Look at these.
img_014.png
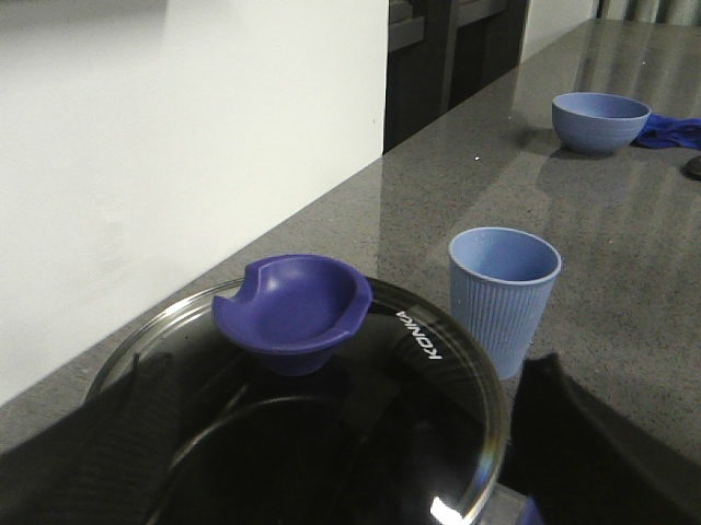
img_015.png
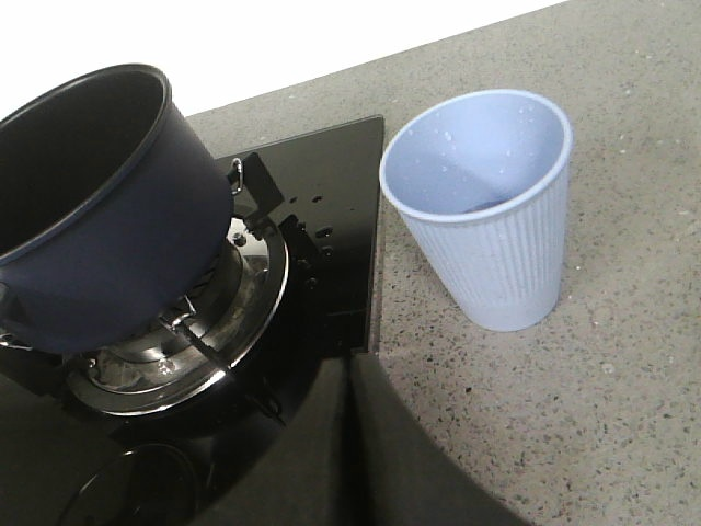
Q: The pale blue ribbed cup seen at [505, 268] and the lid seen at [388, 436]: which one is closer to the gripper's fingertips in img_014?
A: The lid
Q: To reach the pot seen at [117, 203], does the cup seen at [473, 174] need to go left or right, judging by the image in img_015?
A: Left
